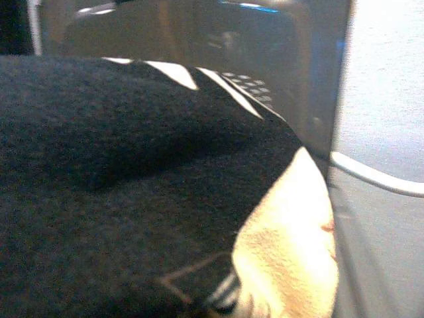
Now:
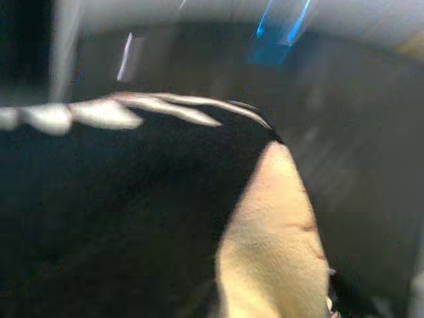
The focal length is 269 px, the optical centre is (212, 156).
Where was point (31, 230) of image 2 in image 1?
on the gripper
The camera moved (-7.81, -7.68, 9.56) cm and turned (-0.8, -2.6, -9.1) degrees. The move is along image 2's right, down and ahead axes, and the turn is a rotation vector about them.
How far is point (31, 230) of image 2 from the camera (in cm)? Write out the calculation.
Same point in image 1: it moves with the camera, so can't triangulate
Depth by eye: about 5.3 cm
